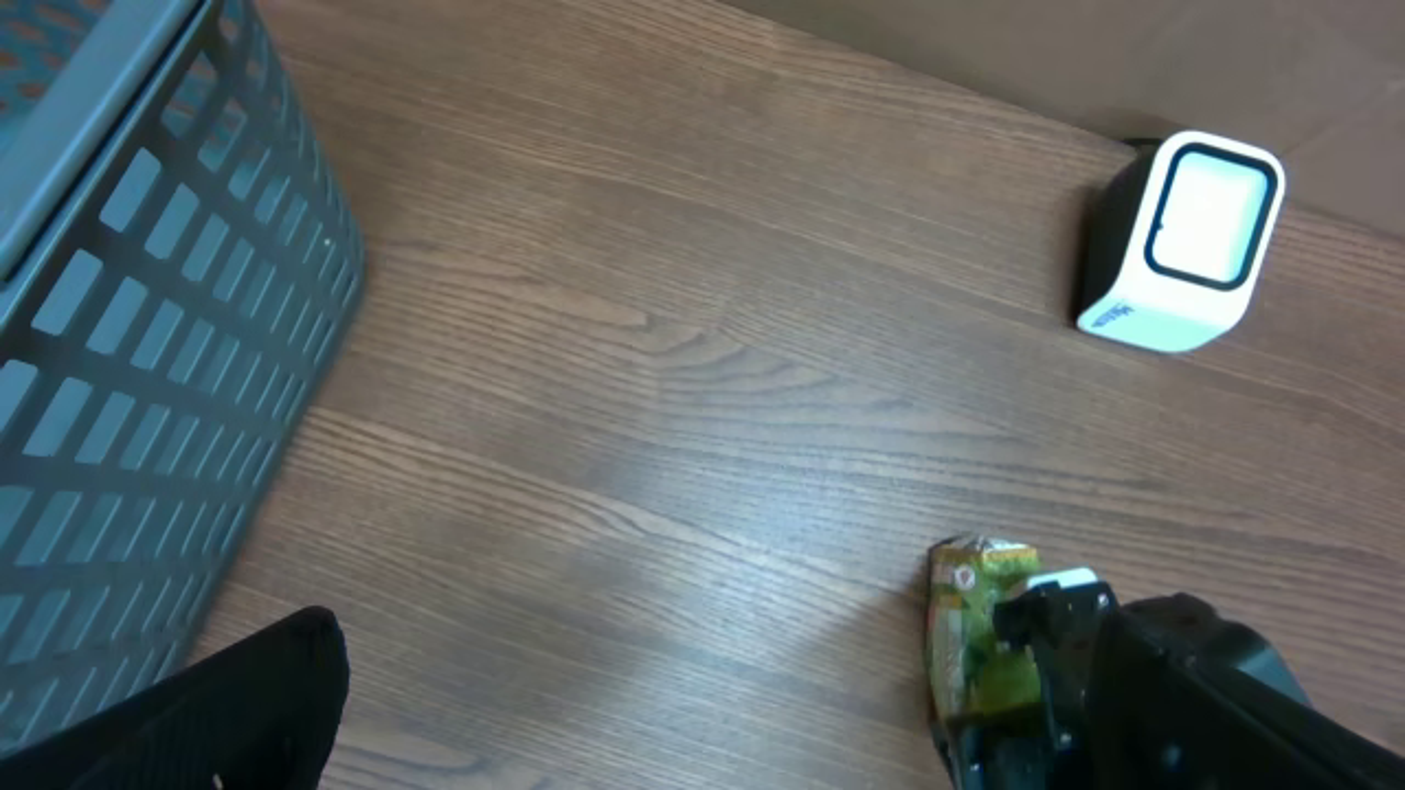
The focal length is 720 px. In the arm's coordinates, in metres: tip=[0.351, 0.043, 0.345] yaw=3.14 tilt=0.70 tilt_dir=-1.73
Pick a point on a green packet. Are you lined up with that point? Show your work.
Green packet: pixel (982, 676)
Spot straight below the gripper: (623, 586)
Error right in the picture ≈ 0.191 m
Error up in the picture ≈ -0.045 m
Picture right, in the arm's axes = (cos(yaw), sin(yaw)) = (cos(3.14), sin(3.14)) = (-1.000, 0.002)
Picture up, in the arm's axes = (-sin(yaw), cos(yaw)) = (-0.002, -1.000)
Move = error right × picture right + error up × picture up = 0.191 × (-1.000, 0.002) + (-0.045) × (-0.002, -1.000) = (-0.191, 0.045) m
Goal = tip + move = (0.351, 0.043) + (-0.191, 0.045) = (0.160, 0.088) m
Length of the move = √((-0.191)² + 0.045²) = 0.196 m
Lined up (within 0.02 m)? 0.196 ≥ 0.02, so no
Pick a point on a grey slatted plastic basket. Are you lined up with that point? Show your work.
Grey slatted plastic basket: pixel (183, 253)
Spot straight below the gripper: (623, 586)
Error right in the picture ≈ -0.167 m
Error up in the picture ≈ 0.118 m
Picture right, in the arm's axes = (cos(yaw), sin(yaw)) = (cos(3.14), sin(3.14)) = (-1.000, 0.002)
Picture up, in the arm's axes = (-sin(yaw), cos(yaw)) = (-0.002, -1.000)
Move = error right × picture right + error up × picture up = -0.167 × (-1.000, 0.002) + 0.118 × (-0.002, -1.000) = (0.167, -0.118) m
Goal = tip + move = (0.351, 0.043) + (0.167, -0.118) = (0.518, -0.075) m
Length of the move = √(0.167² + (-0.118)²) = 0.204 m
Lined up (within 0.02 m)? 0.204 ≥ 0.02, so no
